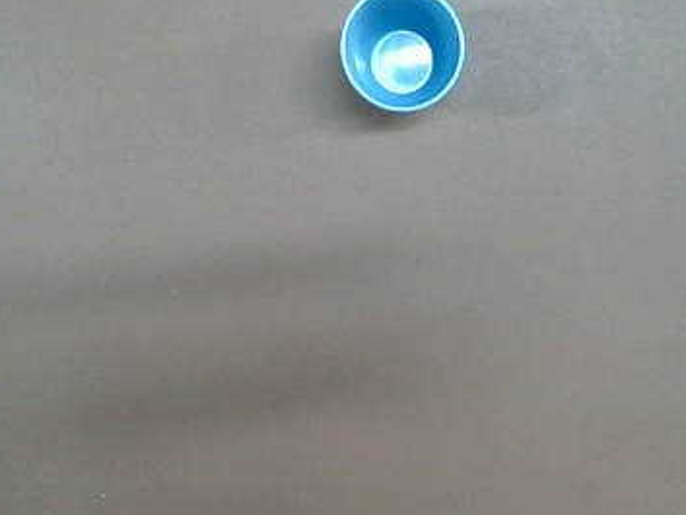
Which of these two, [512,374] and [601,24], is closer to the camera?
[601,24]

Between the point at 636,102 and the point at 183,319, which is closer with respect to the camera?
the point at 636,102

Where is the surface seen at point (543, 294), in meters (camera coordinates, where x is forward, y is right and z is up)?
(0.606, 0.164, -0.030)

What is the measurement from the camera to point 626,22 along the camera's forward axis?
565 millimetres

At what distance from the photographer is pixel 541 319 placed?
0.609m

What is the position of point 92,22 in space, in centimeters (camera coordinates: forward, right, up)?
(60.3, -19.4, 18.2)

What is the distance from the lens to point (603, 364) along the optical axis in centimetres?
61.1

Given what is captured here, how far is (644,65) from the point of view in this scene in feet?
1.867

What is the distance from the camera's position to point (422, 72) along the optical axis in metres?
0.580

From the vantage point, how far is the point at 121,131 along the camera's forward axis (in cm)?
61.6

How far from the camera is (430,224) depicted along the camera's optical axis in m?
0.605

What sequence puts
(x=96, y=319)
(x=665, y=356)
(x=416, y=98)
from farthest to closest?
1. (x=96, y=319)
2. (x=665, y=356)
3. (x=416, y=98)

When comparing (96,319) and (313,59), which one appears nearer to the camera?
(313,59)

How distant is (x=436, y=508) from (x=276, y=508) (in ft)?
0.462

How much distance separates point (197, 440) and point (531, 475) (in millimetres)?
291

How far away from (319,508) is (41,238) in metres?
0.329

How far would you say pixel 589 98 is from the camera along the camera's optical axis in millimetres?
577

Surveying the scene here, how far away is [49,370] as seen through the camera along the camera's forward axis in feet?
2.156

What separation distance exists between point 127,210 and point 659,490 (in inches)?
20.04

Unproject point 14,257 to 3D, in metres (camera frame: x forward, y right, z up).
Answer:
(0.642, -0.272, -0.001)

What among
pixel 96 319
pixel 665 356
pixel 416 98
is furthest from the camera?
pixel 96 319

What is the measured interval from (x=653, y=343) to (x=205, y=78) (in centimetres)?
42.0

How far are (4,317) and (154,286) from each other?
0.440 ft
